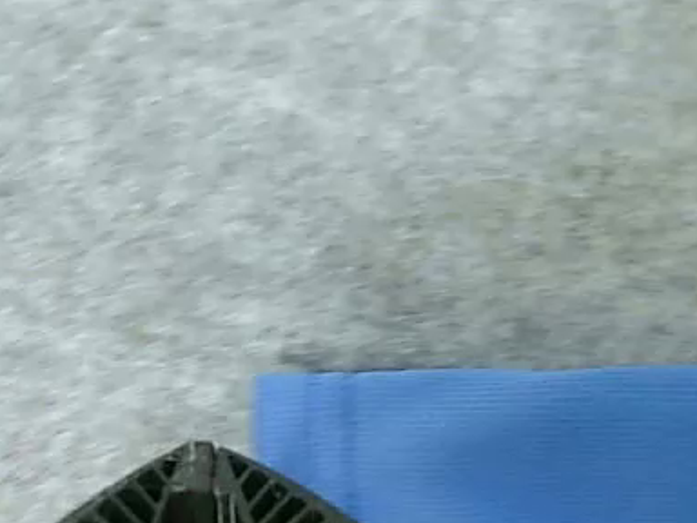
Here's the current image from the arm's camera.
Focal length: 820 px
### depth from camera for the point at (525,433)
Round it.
16 cm.

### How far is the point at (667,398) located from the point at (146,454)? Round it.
10 cm.

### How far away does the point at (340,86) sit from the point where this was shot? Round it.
16 cm.

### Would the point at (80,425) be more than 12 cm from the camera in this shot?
Yes.

